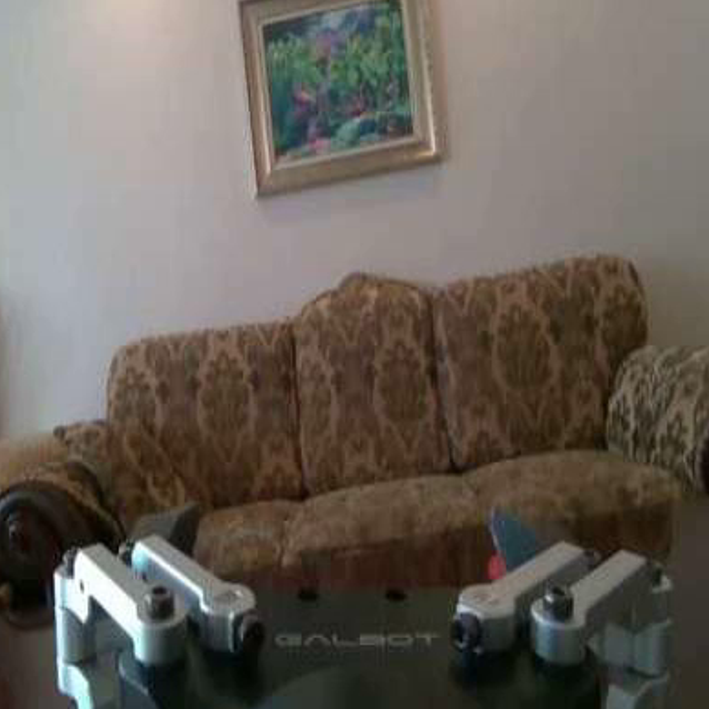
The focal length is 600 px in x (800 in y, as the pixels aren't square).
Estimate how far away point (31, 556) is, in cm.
168.8
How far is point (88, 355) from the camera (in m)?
2.634
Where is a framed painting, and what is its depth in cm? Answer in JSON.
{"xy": [335, 50], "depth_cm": 255.4}
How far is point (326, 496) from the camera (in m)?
2.032
